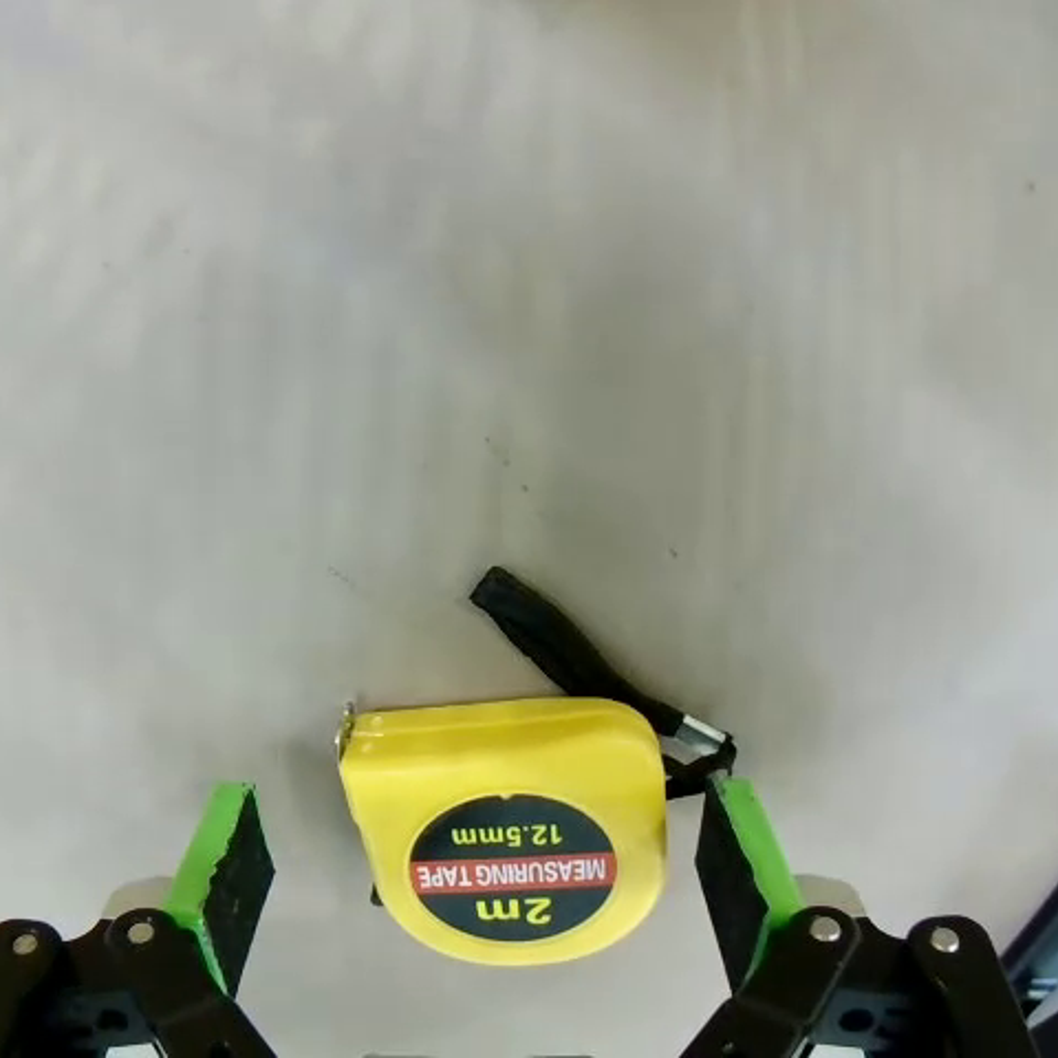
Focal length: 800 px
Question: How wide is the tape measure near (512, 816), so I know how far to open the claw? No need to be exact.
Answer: Close to 6 centimetres.

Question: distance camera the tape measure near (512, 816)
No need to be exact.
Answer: Estimated at 14 centimetres.

